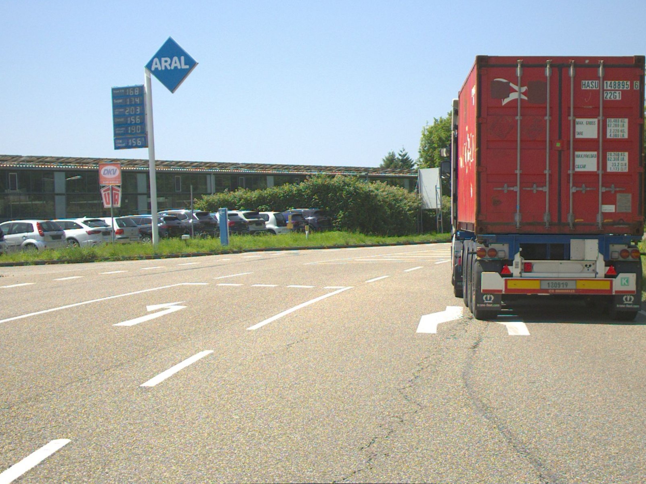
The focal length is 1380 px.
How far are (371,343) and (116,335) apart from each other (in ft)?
10.6

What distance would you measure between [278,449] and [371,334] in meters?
9.19

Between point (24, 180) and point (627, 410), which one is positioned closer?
point (627, 410)

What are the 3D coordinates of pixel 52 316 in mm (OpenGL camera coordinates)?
(-3986, -1086, -20392)

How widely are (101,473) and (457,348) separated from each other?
9.05 meters

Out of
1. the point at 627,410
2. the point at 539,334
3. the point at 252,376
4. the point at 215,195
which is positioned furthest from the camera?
the point at 215,195

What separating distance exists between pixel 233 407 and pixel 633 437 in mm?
3185

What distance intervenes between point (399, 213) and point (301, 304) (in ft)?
164

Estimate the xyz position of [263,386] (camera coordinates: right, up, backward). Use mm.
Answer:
(-544, -1304, -12547)

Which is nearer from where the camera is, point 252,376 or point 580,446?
point 580,446

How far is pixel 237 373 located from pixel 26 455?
193 inches

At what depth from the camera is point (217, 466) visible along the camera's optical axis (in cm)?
843

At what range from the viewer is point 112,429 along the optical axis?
32.3ft

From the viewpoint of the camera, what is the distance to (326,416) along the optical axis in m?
10.7

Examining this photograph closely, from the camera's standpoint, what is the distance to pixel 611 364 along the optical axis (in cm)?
1474

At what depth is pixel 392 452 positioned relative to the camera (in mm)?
9197

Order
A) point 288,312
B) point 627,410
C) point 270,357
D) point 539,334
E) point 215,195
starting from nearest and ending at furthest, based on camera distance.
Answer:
1. point 627,410
2. point 270,357
3. point 539,334
4. point 288,312
5. point 215,195

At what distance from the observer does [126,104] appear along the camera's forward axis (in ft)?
170

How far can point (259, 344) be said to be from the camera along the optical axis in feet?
54.1

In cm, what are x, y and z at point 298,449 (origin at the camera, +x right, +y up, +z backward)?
(-16, -137, -921)

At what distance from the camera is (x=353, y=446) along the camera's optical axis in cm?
927

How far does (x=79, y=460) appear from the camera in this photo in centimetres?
861

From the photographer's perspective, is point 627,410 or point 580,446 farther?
point 627,410
